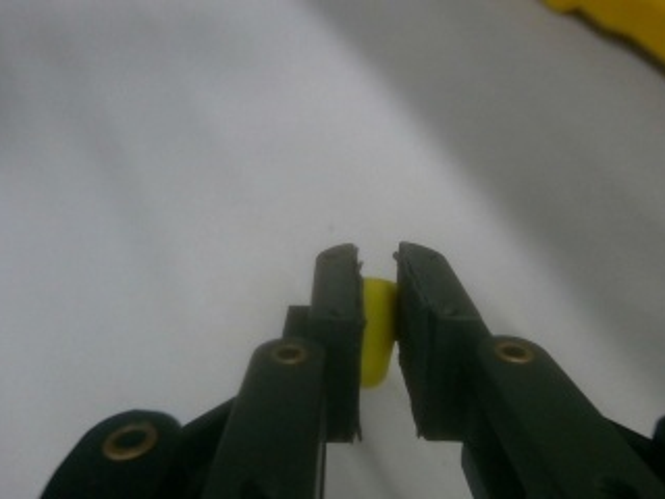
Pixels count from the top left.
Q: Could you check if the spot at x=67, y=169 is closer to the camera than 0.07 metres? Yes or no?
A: No.
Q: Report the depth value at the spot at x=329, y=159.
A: 0.162 metres.
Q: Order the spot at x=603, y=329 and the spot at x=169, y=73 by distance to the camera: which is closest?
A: The spot at x=603, y=329.
